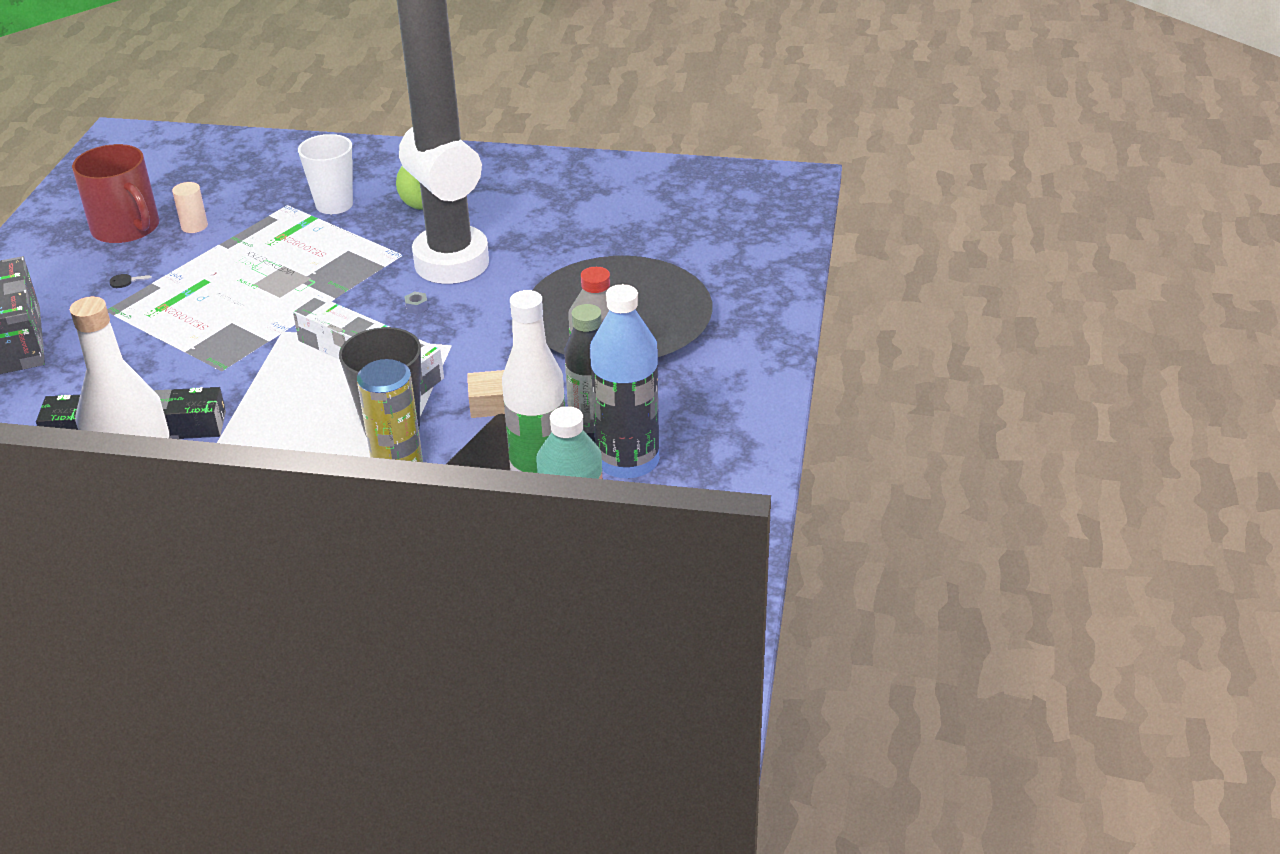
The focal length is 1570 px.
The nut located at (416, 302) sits 186 cm from the camera.
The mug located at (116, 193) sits 196 cm from the camera.
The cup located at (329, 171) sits 200 cm from the camera.
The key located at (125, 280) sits 193 cm from the camera.
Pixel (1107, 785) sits 218 cm from the camera.
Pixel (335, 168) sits 200 cm from the camera.
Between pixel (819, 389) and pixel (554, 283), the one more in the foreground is pixel (554, 283).
